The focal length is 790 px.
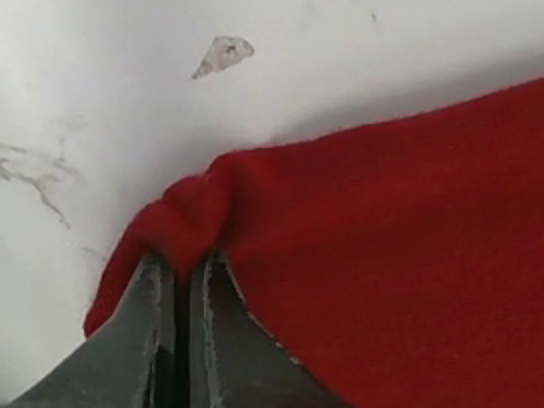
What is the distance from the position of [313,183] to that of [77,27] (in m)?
0.051

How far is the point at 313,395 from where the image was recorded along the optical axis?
84 millimetres

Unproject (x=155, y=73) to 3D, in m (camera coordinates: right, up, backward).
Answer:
(-0.021, 0.024, -0.139)

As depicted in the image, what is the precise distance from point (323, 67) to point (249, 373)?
0.064m

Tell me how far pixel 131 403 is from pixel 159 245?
0.070 m

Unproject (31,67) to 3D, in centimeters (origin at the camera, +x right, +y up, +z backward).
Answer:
(-4.5, 2.5, -14.1)

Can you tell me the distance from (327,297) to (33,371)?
0.069 m

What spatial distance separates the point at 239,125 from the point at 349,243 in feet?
0.096

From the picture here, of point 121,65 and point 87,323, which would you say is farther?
point 87,323

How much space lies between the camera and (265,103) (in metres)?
0.140

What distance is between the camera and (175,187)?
148 millimetres

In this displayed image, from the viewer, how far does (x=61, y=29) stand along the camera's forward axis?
138 millimetres

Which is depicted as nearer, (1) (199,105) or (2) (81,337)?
(1) (199,105)

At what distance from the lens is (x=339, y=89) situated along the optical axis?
5.41 inches

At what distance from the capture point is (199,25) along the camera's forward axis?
0.443 ft

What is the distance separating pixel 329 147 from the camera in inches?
5.53

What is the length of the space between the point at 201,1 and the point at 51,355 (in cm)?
8.4

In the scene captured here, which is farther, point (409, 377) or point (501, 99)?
point (409, 377)

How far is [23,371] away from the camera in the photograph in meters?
0.170

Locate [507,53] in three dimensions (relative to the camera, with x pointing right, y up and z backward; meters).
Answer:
(0.038, 0.025, -0.132)

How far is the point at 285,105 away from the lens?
13.9 centimetres
